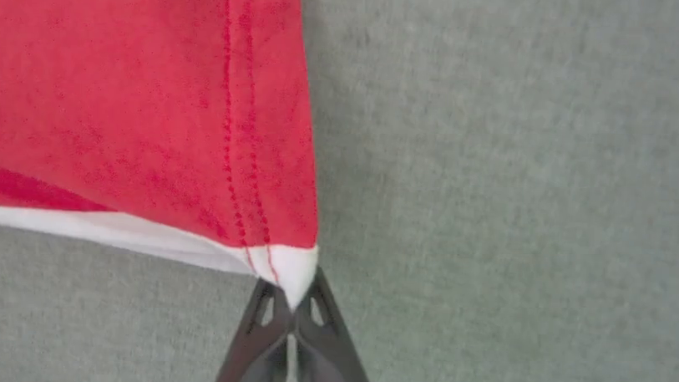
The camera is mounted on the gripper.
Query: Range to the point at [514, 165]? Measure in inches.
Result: 5.2 in or so.
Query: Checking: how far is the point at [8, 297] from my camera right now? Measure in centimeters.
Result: The depth is 13.6 cm.
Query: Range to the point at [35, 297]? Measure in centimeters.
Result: I'd estimate 13.6 cm.
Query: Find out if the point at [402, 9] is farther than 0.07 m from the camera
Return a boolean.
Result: true
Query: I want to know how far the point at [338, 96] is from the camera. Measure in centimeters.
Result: About 13.7 cm from the camera.
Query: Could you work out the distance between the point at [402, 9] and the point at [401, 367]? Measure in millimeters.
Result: That's roughly 114 mm.
